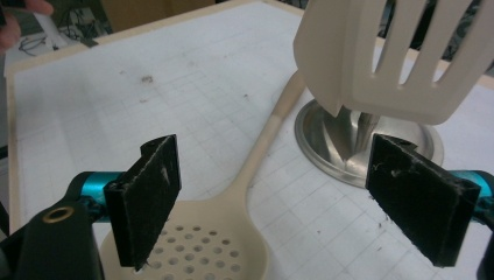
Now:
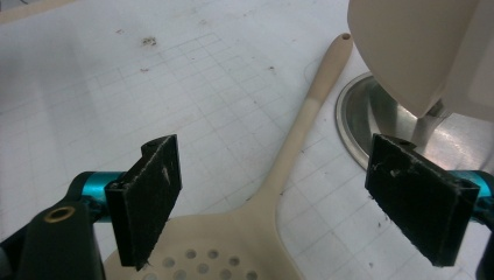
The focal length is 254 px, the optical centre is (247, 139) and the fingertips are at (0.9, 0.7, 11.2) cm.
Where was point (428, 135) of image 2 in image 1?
[367, 142]
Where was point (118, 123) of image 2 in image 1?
[121, 141]
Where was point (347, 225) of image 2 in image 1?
[302, 206]
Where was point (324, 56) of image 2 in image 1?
[286, 84]
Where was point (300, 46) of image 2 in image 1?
[269, 78]
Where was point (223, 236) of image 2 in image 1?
[204, 216]
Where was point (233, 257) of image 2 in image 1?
[212, 231]
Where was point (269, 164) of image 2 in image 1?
[242, 165]
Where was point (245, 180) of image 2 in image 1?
[223, 178]
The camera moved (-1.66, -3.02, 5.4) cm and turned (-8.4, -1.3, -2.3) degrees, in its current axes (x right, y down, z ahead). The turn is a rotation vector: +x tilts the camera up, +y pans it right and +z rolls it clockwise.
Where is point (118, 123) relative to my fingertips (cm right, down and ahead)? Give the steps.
In image 1: (121, 141)
Lens distortion: small
With the camera's turn undone = (121, 141) rotated by (8.4, 1.3, 2.3) degrees = (128, 99)
Shift in y = 99 - 123 = -24 px
Pixels from centre = 99 - 139 = -40 px
Depth = (focal length * move down - pixels from centre * move ahead) / shift = (254 * (-3.02) - (-40) * 5.4) / (-24) = (-767.08 - (-216)) / (-24) = -551.08 / (-24) = 23.0 cm
Right of the camera = (x - centre x) * depth / focal length = (118 - 247) * 23.0 / 254 = -11.7 cm
Down from the camera = (y - centre y) * depth / focal length = (123 - 139) * 23.0 / 254 = -1.4 cm
From the fingertips = (right, down, depth) - fingertips = (-11.7, -1.4, 23.0) - (0.9, 0.7, 11.2) = (-12.6, -2.1, 11.8) cm
Would the fingertips close on that exact spot? no
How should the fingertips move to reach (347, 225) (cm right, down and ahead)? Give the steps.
In image 1: (302, 206)
Lens distortion: small
With the camera's turn undone = (302, 206) rotated by (8.4, 1.3, 2.3) degrees = (305, 170)
Shift in y = 170 - 225 = -55 px
Pixels from centre = 170 - 139 = 31 px
Depth = (focal length * move down - pixels from centre * move ahead) / shift = (254 * (-3.02) - 31 * 5.4) / (-55) = (-767.08 - 167.4) / (-55) = -934.48 / (-55) = 17.0 cm
Right of the camera = (x - centre x) * depth / focal length = (347 - 247) * 17.0 / 254 = 6.7 cm
Down from the camera = (y - centre y) * depth / focal length = (225 - 139) * 17.0 / 254 = 5.8 cm
From the fingertips = (right, down, depth) - fingertips = (6.7, 5.8, 17.0) - (0.9, 0.7, 11.2) = (5.8, 5.1, 5.8) cm
Would the fingertips close on that exact spot? no
